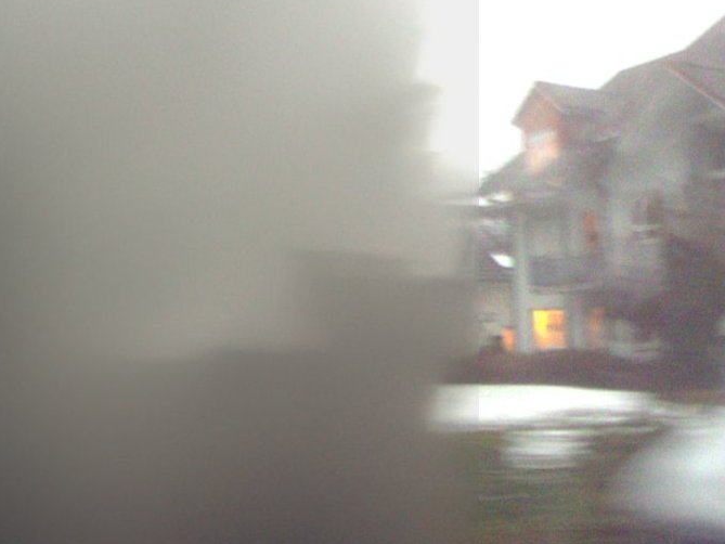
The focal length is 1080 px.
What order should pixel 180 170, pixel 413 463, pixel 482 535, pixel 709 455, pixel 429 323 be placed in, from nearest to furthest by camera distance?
pixel 709 455
pixel 482 535
pixel 413 463
pixel 180 170
pixel 429 323

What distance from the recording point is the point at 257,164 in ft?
36.0

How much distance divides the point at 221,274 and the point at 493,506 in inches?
191

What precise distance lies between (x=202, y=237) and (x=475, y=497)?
192 inches

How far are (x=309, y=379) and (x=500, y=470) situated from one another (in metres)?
4.36

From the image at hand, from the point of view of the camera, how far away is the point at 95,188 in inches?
408

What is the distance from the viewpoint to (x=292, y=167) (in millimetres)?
11103

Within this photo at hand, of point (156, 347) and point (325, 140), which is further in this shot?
point (325, 140)

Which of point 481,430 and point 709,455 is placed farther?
point 481,430

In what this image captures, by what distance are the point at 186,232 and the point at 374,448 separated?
4311 millimetres

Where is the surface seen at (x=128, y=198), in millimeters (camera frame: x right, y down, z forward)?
(-2003, -601, 10439)

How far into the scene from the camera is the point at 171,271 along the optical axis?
1057 centimetres

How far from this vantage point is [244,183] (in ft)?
35.8

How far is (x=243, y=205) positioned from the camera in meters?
10.9

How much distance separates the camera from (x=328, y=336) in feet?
36.4

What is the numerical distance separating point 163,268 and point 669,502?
731 cm

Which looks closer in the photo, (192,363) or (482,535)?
(482,535)

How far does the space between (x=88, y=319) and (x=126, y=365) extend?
498 millimetres

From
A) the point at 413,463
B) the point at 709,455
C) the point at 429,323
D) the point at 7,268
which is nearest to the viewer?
the point at 709,455

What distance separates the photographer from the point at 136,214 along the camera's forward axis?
1045 centimetres

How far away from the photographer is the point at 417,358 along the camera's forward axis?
57.4 ft

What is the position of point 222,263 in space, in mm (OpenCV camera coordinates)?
(-1254, -50, 10746)

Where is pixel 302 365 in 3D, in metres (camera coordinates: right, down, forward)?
(-0.55, 0.90, 10.98)
